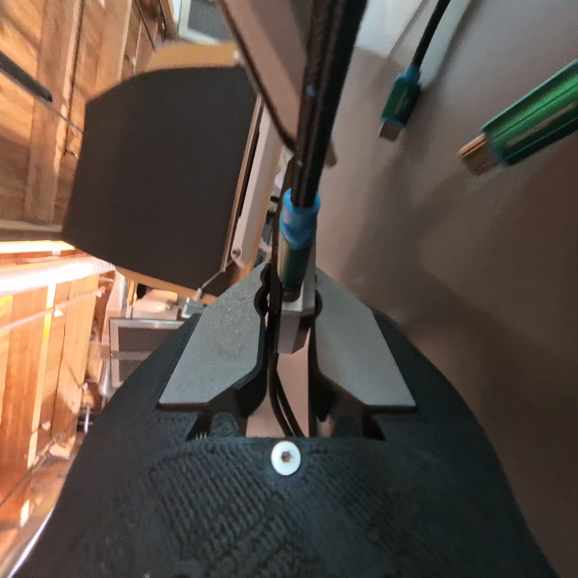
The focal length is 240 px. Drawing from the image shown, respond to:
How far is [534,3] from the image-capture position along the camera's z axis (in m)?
0.11

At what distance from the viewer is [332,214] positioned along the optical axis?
10.84 inches

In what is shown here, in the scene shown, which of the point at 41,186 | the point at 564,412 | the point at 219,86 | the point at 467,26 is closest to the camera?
the point at 564,412

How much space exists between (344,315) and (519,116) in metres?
0.09

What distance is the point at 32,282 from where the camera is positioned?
246.8 centimetres

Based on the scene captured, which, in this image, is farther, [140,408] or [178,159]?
[178,159]

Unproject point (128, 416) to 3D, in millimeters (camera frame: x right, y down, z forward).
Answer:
(-40, 32, 61)

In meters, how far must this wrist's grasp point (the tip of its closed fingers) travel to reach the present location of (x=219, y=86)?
0.30

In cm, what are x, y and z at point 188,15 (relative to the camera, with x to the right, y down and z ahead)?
(-27.3, -74.0, 65.5)

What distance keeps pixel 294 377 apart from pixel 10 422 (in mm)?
5596

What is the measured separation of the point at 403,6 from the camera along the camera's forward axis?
191 mm

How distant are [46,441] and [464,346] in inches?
270.37

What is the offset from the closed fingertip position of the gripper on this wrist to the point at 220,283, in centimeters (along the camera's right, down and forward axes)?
(-8.9, 0.7, 16.0)

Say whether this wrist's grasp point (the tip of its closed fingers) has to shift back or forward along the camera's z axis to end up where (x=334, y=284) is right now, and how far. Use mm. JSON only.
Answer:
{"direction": "back", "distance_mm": 40}

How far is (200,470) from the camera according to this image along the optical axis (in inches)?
1.89

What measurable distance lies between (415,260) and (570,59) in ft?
0.30

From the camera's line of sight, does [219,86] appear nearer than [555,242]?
No

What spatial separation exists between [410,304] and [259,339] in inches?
3.86

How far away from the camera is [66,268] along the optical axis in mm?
3008

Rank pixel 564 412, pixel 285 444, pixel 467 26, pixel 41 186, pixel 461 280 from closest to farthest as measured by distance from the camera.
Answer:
pixel 285 444 < pixel 564 412 < pixel 461 280 < pixel 467 26 < pixel 41 186

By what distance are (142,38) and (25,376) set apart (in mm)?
6595

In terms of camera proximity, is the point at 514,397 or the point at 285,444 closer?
the point at 285,444

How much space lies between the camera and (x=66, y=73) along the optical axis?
3.05m

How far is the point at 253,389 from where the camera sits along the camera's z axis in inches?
2.81

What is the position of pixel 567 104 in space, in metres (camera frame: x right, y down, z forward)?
(0.087, -0.058, 0.076)

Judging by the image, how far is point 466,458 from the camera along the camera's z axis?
53 millimetres

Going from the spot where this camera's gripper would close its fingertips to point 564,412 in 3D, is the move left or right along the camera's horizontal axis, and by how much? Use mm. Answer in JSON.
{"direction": "right", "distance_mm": 83}
